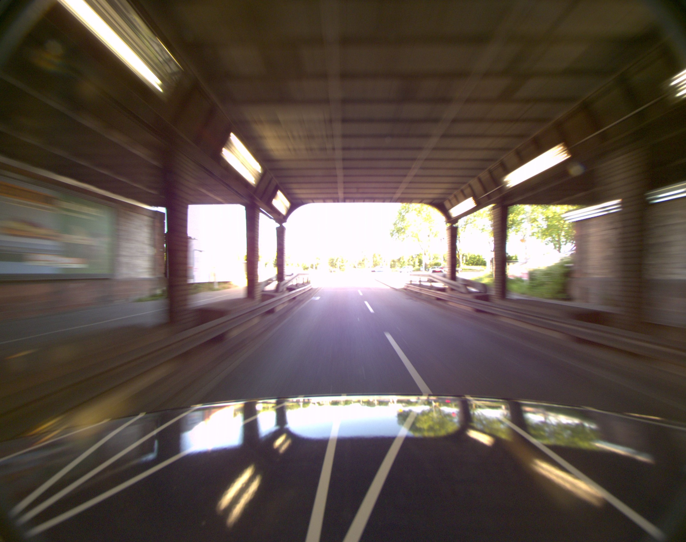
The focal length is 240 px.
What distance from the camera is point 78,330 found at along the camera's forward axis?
20.3 ft

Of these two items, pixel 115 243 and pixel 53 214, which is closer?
pixel 53 214

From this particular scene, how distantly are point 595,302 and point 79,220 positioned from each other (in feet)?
65.9

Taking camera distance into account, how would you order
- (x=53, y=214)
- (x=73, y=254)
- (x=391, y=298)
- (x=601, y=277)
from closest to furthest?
(x=53, y=214) → (x=73, y=254) → (x=601, y=277) → (x=391, y=298)

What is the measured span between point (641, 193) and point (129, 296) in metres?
15.2

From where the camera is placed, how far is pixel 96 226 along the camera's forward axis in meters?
8.59

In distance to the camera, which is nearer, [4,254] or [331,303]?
[4,254]

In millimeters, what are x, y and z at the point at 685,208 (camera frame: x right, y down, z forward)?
(10981, -2102, 7744)

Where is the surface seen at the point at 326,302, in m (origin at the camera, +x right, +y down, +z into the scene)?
(-0.90, 1.48, 12.41)

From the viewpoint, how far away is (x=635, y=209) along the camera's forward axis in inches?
151

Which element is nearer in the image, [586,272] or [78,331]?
[78,331]

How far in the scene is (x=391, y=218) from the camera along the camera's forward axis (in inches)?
2986

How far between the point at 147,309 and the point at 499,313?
480 inches

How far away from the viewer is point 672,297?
795 centimetres

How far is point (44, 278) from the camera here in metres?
7.11

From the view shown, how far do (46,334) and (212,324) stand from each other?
4.63 metres

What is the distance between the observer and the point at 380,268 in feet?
235

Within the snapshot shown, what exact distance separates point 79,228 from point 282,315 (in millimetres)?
7302

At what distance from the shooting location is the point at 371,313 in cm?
962

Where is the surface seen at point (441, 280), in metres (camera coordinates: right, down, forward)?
(5.28, 0.37, 13.16)

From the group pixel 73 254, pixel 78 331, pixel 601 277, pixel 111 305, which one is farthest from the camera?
pixel 601 277

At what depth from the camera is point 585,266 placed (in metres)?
11.0

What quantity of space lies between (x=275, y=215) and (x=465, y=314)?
814cm
